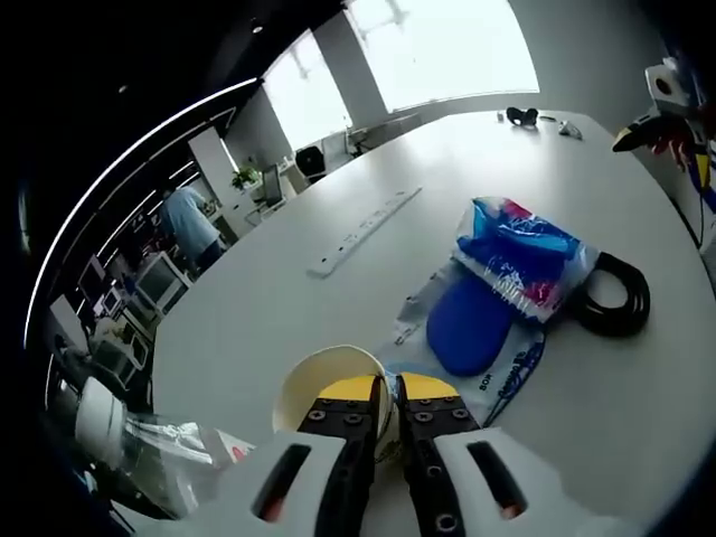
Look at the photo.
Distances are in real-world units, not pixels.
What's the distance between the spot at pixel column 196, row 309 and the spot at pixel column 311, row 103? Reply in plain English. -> Going straight from the spot at pixel column 196, row 309 to the spot at pixel column 311, row 103 covers 3.64 meters.
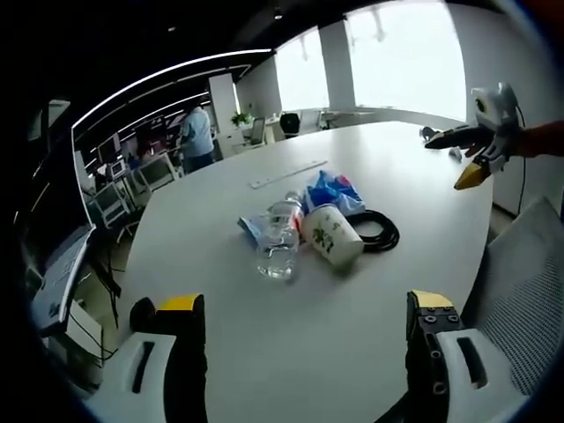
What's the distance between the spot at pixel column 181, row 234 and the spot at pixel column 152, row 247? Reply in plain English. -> Going straight from the spot at pixel column 181, row 234 to the spot at pixel column 152, row 247 covers 0.10 meters.
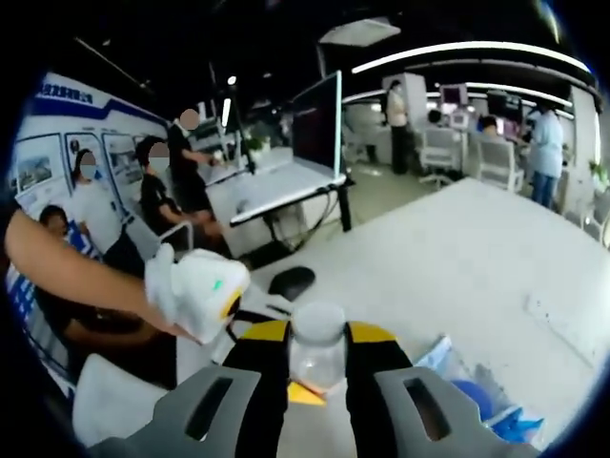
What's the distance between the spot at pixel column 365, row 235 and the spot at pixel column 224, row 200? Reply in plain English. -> Going straight from the spot at pixel column 365, row 235 to the spot at pixel column 224, row 200 covers 1.41 meters.
